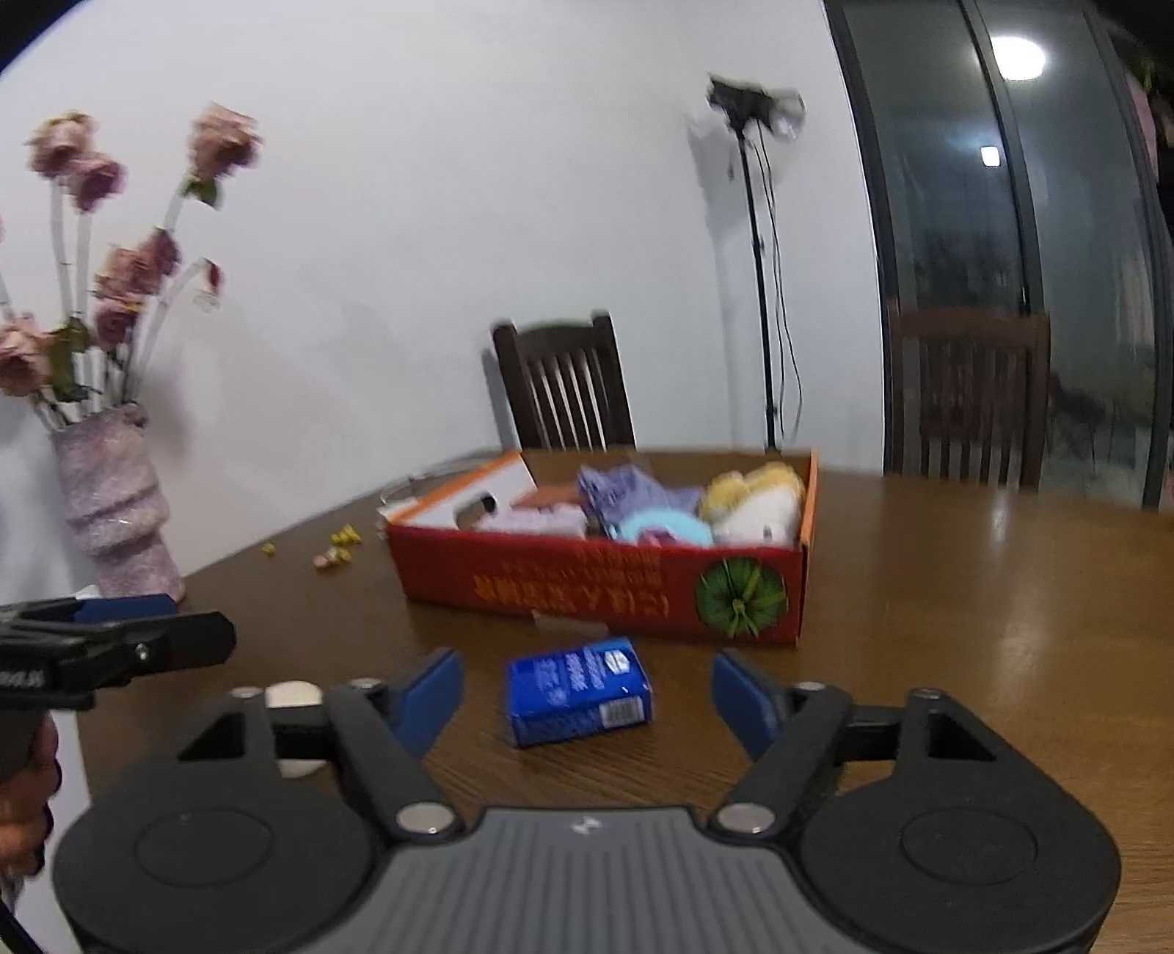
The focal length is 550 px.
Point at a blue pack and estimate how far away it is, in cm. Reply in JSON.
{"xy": [577, 690], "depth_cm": 27.0}
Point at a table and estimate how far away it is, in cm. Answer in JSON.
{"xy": [954, 588], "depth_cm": 34.1}
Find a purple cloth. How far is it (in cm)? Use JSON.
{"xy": [624, 485], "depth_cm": 50.5}
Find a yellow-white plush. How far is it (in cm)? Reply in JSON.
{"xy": [756, 500], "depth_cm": 41.2}
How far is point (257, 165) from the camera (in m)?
0.551
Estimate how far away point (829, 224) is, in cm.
152.3
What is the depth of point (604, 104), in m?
1.168
